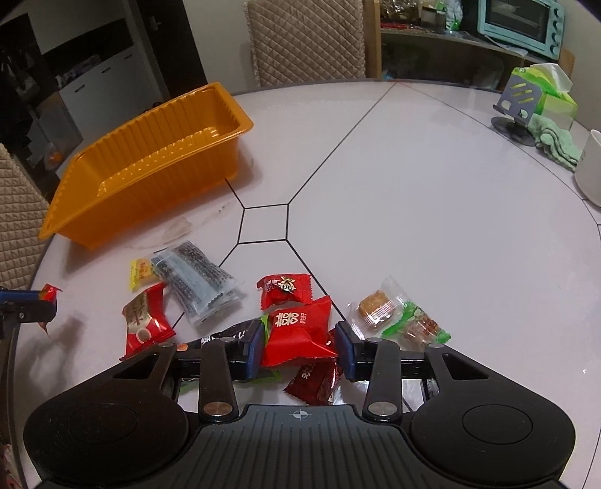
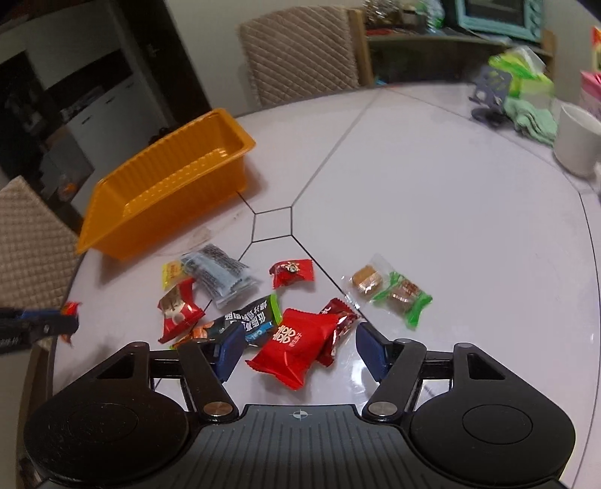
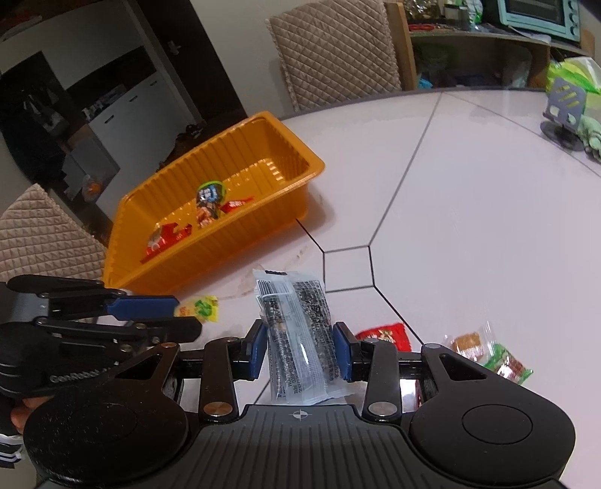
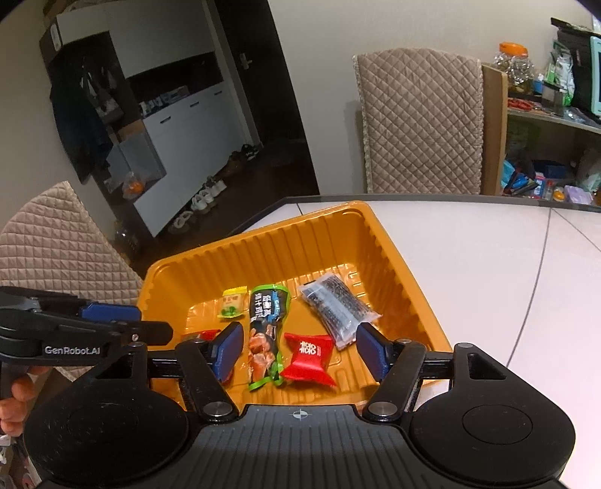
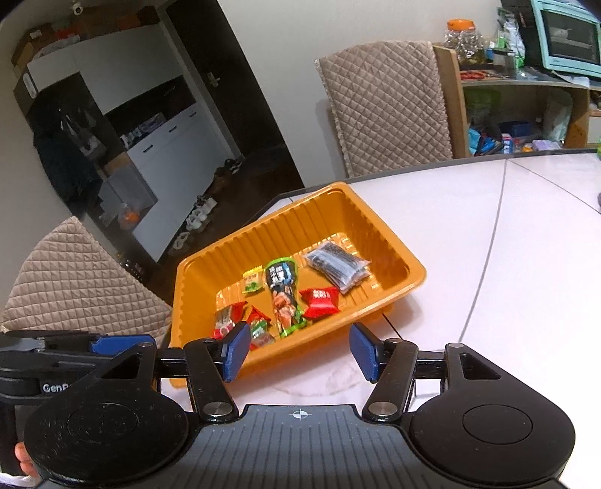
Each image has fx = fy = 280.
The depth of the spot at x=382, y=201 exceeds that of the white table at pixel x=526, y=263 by 0.179 metres.
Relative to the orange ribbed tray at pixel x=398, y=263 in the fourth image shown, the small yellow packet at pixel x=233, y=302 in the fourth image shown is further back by 0.087 metres.
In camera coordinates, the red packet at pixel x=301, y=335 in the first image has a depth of 0.135 metres.
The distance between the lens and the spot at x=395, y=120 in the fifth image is 0.909 metres.
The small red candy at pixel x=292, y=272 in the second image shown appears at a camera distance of 0.245 metres.
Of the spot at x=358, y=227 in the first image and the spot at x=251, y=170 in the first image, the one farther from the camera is the spot at x=251, y=170 in the first image.
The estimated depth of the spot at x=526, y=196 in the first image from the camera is 0.244 metres.
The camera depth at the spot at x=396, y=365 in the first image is 0.077 metres.
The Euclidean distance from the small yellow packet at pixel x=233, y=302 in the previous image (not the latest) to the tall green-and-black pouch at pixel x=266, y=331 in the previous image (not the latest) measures 0.074 metres.
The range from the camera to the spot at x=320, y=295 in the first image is 0.212 metres.
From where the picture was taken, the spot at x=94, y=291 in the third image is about 0.170 metres away.
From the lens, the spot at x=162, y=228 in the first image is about 0.281 metres away.
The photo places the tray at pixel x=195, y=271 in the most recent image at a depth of 0.401 metres.
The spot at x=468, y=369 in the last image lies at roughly 0.074 metres from the camera.
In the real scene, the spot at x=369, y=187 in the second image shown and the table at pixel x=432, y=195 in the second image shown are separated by 0.075 metres, point to point.
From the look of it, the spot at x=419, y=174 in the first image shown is 0.279 metres from the camera.
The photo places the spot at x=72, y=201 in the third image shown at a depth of 1.688 metres.
